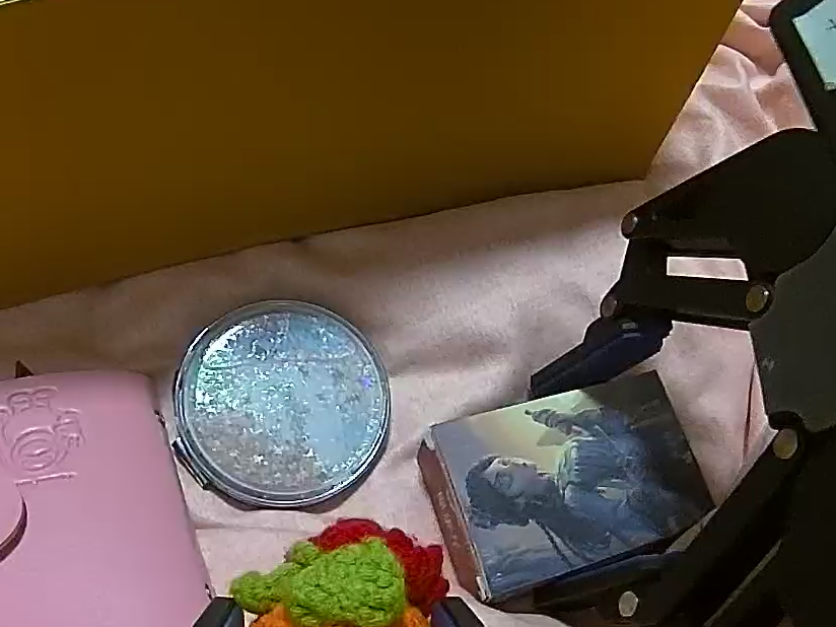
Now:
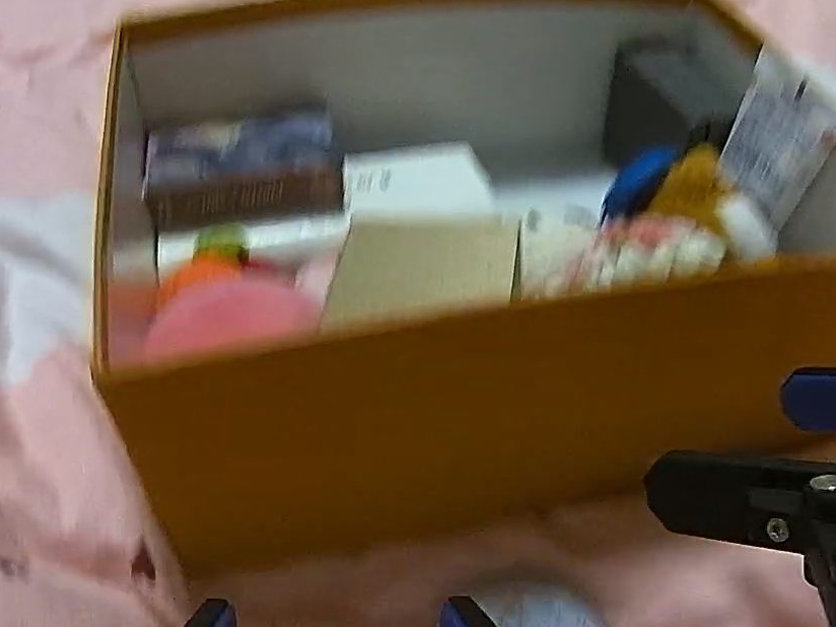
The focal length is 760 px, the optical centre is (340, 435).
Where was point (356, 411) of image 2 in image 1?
[68, 90]
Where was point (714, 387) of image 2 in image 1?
[465, 83]
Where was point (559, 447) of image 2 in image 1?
[300, 148]
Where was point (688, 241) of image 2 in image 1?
out of view
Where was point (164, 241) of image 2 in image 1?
out of view
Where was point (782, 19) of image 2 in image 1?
out of view
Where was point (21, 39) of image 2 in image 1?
out of view
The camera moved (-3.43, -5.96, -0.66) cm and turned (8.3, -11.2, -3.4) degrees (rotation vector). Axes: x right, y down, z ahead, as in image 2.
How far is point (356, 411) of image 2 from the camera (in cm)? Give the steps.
In image 1: (68, 90)
Lens distortion: too large to triangulate
Estimated depth ≈ 20.2 cm
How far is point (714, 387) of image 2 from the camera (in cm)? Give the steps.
In image 1: (465, 83)
Lens distortion: too large to triangulate
Estimated depth ≈ 22.8 cm
